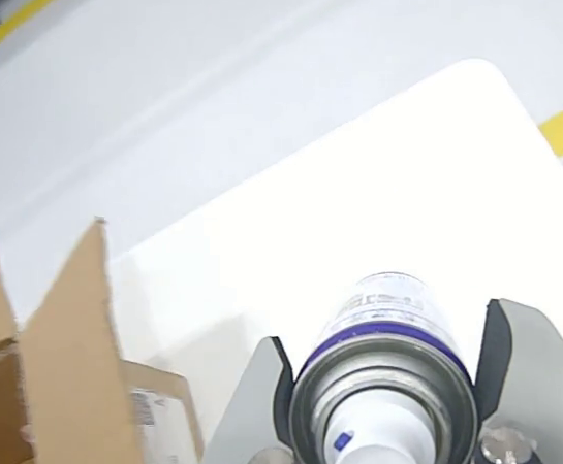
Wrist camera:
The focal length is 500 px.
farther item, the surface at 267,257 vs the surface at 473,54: The surface at 473,54
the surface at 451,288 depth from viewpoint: 37.7 cm
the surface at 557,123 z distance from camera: 101.5 cm
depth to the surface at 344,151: 47.2 cm
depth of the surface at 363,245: 42.7 cm
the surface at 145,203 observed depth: 149.4 cm
